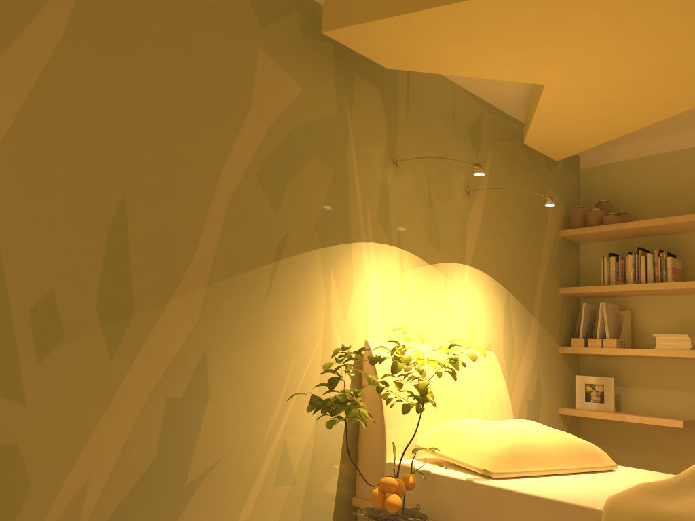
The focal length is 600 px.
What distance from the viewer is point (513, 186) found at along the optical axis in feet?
12.5

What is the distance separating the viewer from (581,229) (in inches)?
160

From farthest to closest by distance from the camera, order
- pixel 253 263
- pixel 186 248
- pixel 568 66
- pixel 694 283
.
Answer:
pixel 694 283 → pixel 568 66 → pixel 253 263 → pixel 186 248

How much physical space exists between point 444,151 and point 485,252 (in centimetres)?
65

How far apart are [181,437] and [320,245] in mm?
984

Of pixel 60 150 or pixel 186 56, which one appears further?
pixel 186 56

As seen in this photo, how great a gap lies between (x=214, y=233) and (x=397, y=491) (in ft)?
3.80

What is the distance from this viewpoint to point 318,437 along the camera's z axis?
2563 millimetres

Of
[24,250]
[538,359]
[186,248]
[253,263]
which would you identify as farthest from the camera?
[538,359]

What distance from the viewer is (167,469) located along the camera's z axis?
209 cm

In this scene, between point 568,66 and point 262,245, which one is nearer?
point 262,245

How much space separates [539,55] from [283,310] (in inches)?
61.6

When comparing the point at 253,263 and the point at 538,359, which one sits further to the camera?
the point at 538,359

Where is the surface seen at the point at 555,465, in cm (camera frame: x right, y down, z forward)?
(84, 83, 244)

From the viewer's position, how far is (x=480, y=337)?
343cm

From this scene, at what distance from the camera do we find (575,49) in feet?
8.39

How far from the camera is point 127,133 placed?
2.09 meters

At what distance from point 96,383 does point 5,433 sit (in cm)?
29

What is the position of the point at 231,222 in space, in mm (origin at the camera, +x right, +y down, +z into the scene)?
(-452, -150, 2350)

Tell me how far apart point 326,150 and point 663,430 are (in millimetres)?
2795

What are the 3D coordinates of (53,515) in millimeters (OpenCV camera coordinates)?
(-894, 776, 1833)

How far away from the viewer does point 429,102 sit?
3.28 meters

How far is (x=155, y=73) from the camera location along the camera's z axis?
7.15ft
